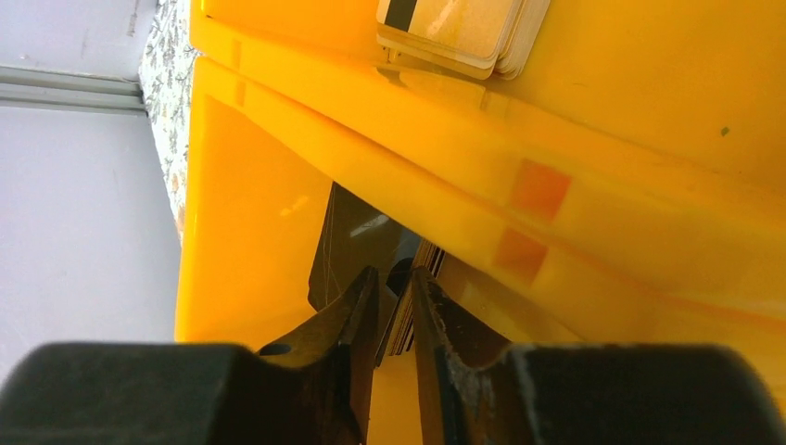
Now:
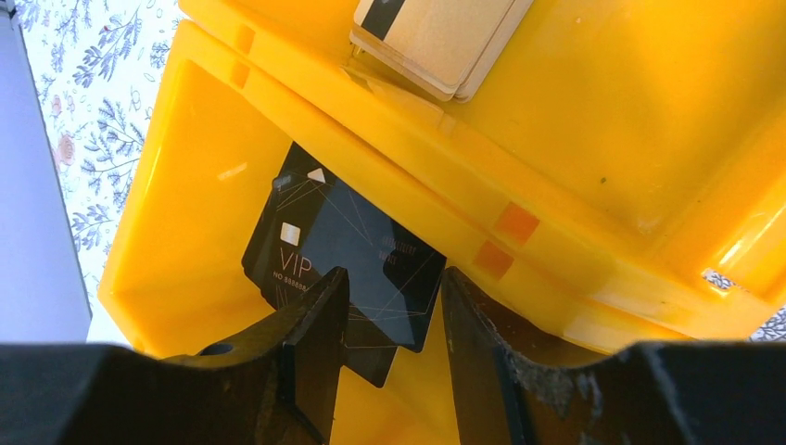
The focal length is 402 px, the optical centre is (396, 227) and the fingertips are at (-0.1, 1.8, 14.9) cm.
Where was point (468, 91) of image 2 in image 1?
[513, 62]
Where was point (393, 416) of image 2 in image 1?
out of view
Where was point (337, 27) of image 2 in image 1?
[367, 35]
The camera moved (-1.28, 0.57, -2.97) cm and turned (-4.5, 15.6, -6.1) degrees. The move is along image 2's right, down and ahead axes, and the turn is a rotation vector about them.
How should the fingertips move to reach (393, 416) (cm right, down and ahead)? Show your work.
In image 1: out of view, so can't triangulate
Estimated depth ~ 17.1 cm
Right of the camera = (x - centre x) * depth / focal length = (393 - 396) * 17.1 / 402 = -0.1 cm
Down from the camera = (y - centre y) * depth / focal length = (416 - 227) * 17.1 / 402 = 8.0 cm
Offset = (right, down, depth) - fingertips = (-0.1, 8.0, 17.1) - (-0.1, 1.8, 14.9) = (0.0, 6.2, 2.2) cm
Between the fingers? no
